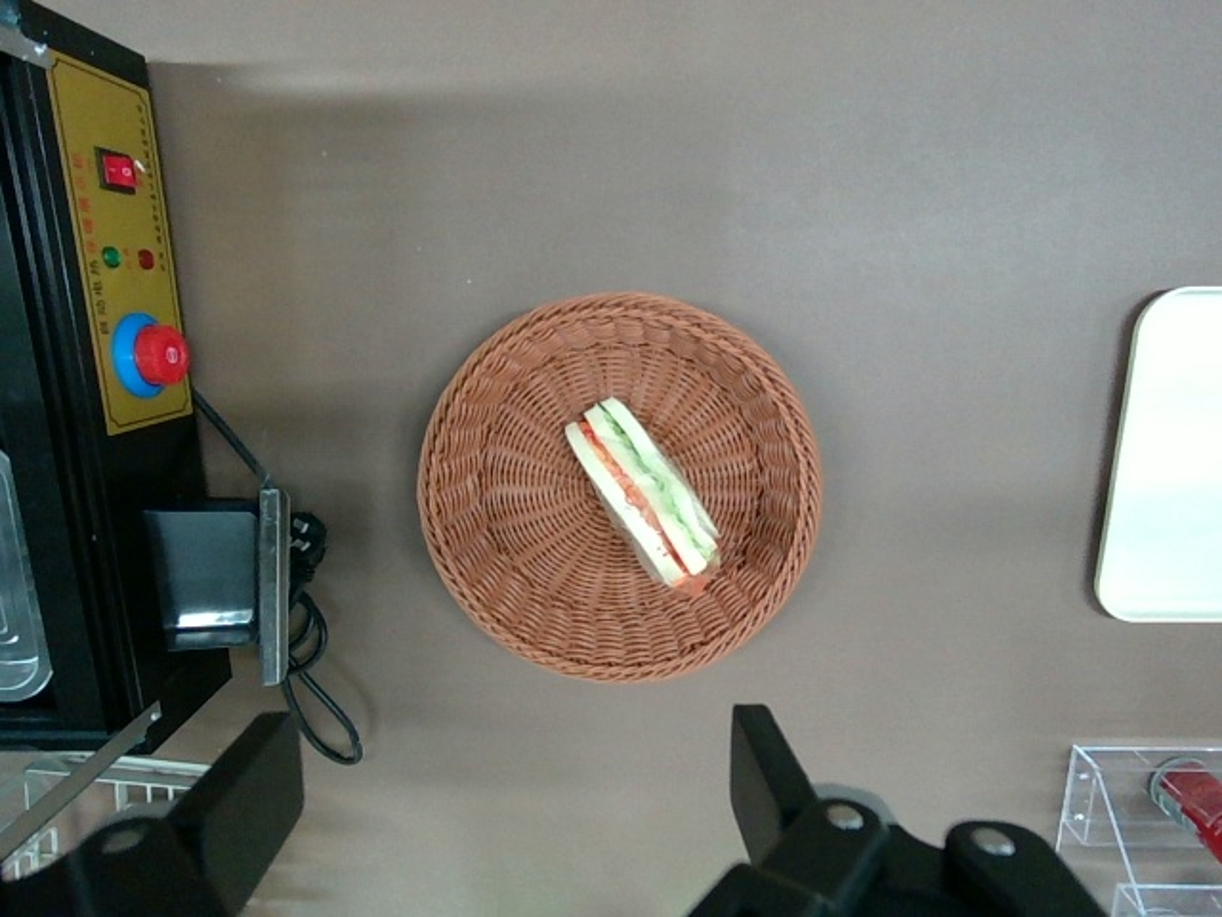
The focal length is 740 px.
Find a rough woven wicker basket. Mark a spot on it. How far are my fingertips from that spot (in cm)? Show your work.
Where the fingertips would meet: at (561, 705), depth: about 16.3 cm
Rough woven wicker basket: at (527, 553), depth: about 59.2 cm
Ahead = object depth - fingertip depth = 59.2 - 16.3 = 42.9 cm
Right of the fingertips: about -5.8 cm
Down from the fingertips: about 1.5 cm
Total distance = sqrt(ahead^2 + right^2 + down^2) = sqrt(42.9^2 + (-5.8)^2 + 1.5^2) = 43.3 cm
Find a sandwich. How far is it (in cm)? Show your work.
Position in the image: (652, 505)
Edges: (613, 521), (682, 475)
Size in pixels = sqrt((682 - 613)^2 + (521 - 475)^2) = 83 px
True size: about 5.5 cm
Distance = focal length * true size / size in pixels = 740 * 5.5 / 83 = 49.0 cm
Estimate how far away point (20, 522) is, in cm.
45.9
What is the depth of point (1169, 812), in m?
0.625
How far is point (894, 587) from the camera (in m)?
0.604
